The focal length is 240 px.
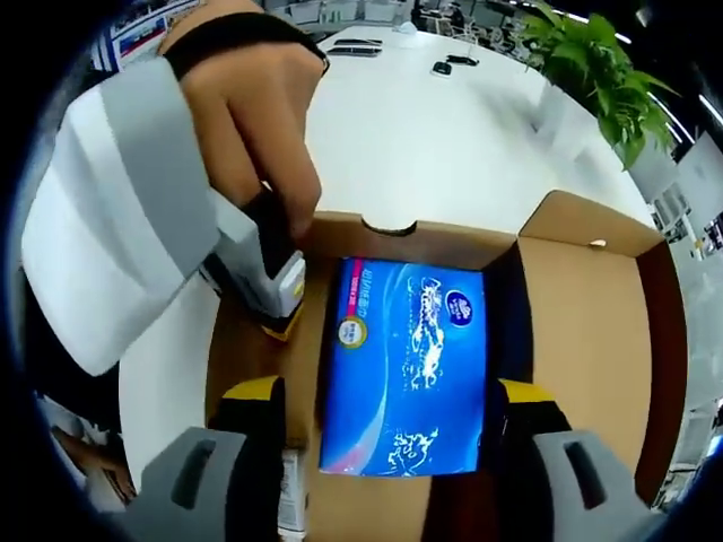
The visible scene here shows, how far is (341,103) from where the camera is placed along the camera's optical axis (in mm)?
321

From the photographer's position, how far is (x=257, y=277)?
0.084 meters

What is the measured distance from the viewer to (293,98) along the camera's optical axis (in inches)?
2.69

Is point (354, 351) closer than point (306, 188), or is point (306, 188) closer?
point (306, 188)

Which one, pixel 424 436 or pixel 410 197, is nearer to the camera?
pixel 424 436

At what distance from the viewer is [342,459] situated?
0.102m

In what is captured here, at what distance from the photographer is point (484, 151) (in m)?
0.294

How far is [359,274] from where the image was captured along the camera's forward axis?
142 mm

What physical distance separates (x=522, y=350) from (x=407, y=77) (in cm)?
55.6

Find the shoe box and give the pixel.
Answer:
[588, 328]

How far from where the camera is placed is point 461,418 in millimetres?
114

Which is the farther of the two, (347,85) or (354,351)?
(347,85)

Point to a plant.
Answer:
(593, 68)

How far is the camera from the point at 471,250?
132mm

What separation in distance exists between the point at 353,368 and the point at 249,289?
67mm

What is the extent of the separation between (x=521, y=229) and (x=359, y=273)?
100 mm

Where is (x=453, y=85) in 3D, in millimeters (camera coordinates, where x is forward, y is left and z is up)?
(397, -173, 435)

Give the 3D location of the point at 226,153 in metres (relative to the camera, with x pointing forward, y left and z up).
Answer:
(0.059, 0.049, 0.040)

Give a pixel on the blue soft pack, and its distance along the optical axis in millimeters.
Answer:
(407,361), 123 millimeters

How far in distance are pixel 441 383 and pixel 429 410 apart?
0.66 inches
